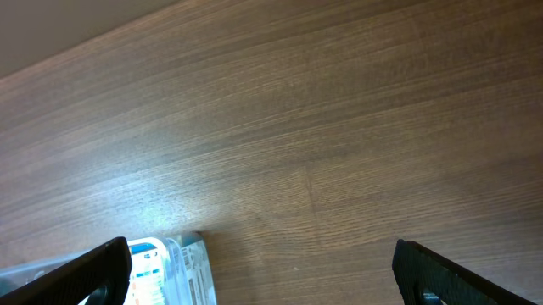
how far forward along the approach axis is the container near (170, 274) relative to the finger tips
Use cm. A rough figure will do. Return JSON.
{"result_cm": 12}
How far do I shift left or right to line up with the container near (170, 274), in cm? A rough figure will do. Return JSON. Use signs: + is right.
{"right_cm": -10}
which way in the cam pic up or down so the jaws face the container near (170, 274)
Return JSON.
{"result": "down"}
